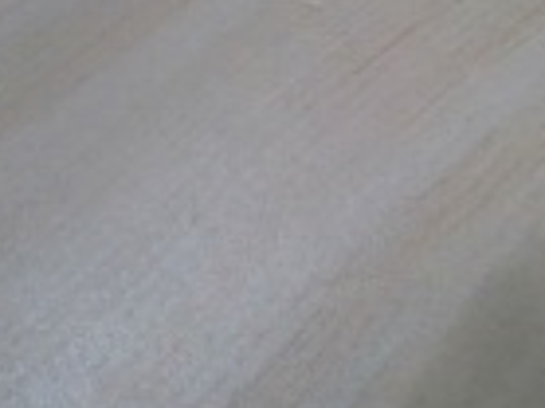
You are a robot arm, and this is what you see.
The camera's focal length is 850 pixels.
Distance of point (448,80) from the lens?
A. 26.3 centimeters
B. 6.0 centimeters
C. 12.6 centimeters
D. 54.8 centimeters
C
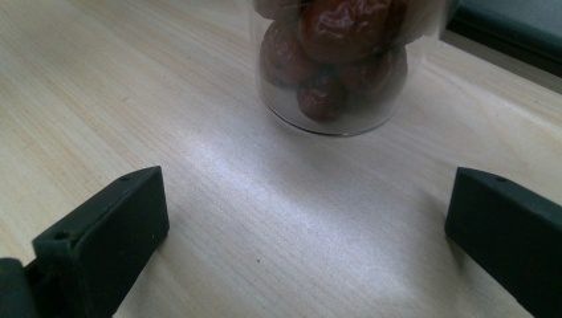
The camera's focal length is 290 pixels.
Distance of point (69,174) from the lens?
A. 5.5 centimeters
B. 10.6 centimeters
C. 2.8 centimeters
B
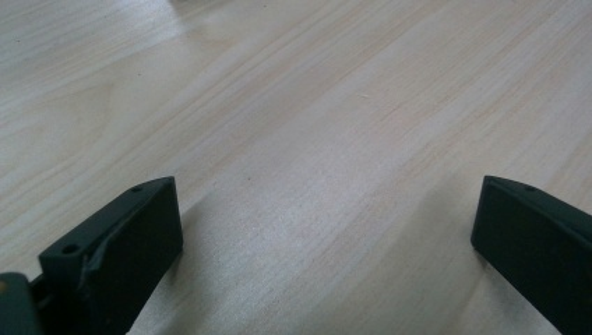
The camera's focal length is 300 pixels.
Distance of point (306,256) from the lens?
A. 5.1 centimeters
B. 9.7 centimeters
B
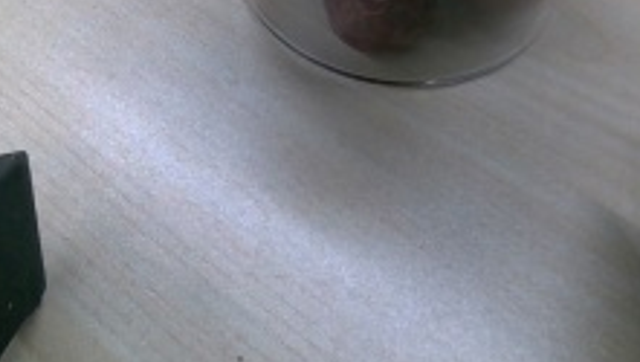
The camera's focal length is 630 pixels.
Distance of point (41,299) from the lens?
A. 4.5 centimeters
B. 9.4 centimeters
B
